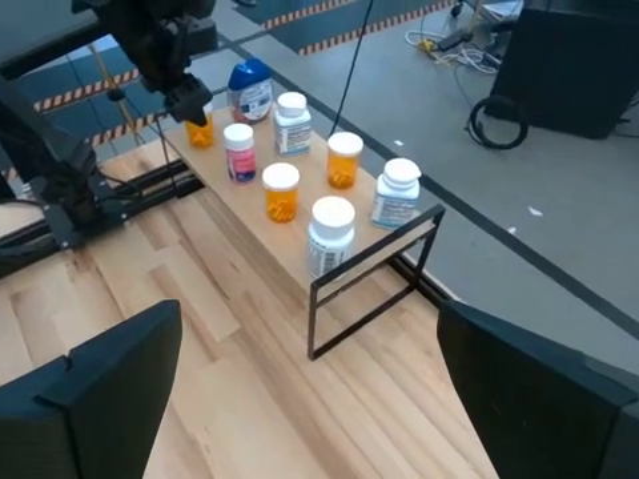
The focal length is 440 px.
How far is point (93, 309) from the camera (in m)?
0.665
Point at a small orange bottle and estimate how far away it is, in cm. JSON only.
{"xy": [199, 140], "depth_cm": 67.2}
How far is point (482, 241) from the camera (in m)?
1.809
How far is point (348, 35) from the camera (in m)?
3.024
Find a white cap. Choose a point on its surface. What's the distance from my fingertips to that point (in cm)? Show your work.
Where the fingertips would meet: pixel (315, 315), depth ≈ 10.9 cm
White cap: pixel (281, 174), depth ≈ 53.0 cm
Forward = object depth - fingertip depth = 53.0 - 10.9 = 42.1 cm
Right of the fingertips ≈ -0.1 cm
Down from the fingertips ≈ -10.0 cm
Distance = √(forward² + right² + down²) = √(42.1² + (-0.1)² + (-10.0)²) = 43.3 cm
